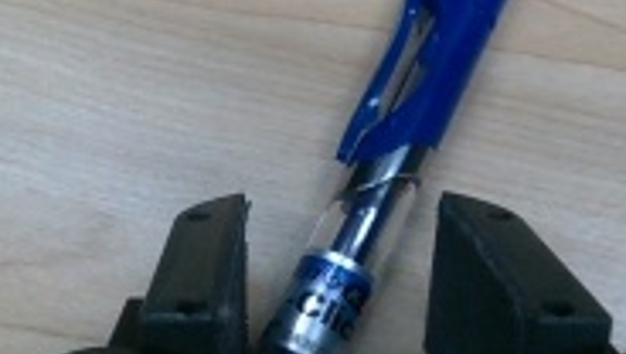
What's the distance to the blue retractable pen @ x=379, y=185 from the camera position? Maybe 9.7 centimeters.
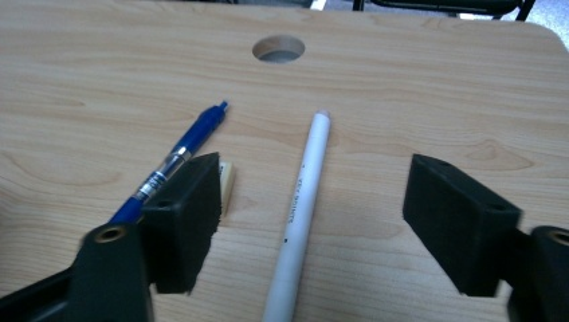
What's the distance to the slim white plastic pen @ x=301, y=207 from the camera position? Maybe 15.6 centimeters.
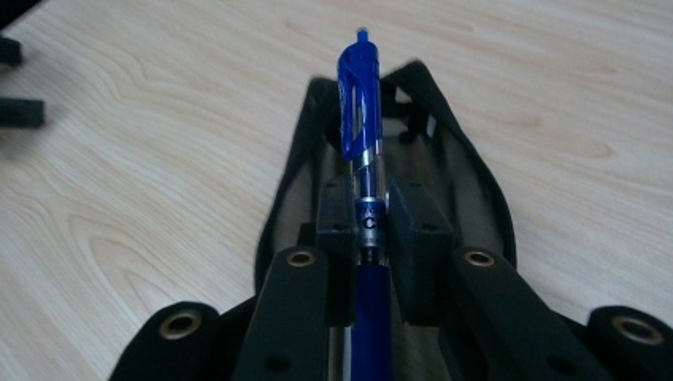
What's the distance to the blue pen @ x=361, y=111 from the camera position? Maybe 10.9 centimeters.
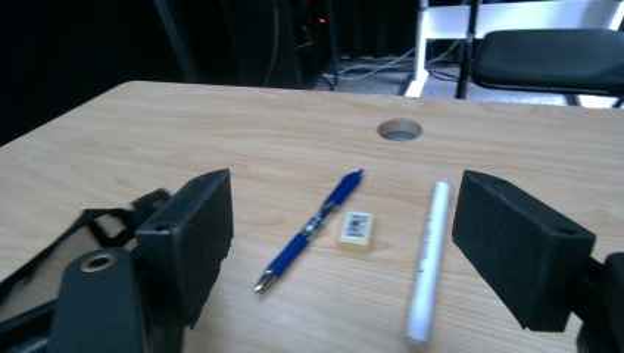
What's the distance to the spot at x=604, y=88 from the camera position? Maybe 73.3 centimeters.
